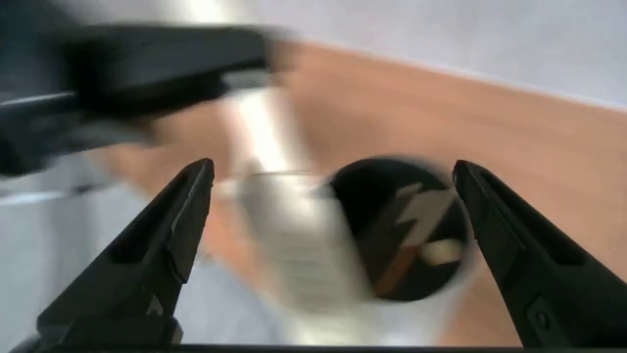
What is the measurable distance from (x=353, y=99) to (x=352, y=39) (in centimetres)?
18.9

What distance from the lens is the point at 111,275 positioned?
0.228ft

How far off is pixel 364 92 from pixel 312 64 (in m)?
0.222

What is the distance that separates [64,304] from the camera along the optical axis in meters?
0.062

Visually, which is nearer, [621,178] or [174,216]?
[174,216]

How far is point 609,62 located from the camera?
0.531 meters

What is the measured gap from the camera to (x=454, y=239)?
0.849ft

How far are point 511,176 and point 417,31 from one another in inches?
14.91

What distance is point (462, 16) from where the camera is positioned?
2.046ft

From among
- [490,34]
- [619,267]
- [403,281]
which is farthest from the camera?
[490,34]

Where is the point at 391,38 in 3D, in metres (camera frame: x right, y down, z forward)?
(0.191, -0.325, 0.759)

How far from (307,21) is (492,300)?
2.605 ft

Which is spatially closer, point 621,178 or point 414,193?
point 414,193

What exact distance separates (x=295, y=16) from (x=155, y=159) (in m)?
0.541

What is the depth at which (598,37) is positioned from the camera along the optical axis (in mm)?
518

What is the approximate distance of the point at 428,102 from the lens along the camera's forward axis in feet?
2.294

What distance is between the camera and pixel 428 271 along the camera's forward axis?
247 mm

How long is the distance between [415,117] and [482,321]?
1.357 ft

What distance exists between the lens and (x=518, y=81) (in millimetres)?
647

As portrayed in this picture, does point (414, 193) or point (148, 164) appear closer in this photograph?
point (414, 193)

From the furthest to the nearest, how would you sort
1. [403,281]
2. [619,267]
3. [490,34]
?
[490,34] > [619,267] > [403,281]

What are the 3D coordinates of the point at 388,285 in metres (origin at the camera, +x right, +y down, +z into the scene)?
(0.059, 0.085, 0.245)

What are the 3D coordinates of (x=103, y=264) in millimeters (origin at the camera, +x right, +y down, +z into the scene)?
(-47, 20, 73)
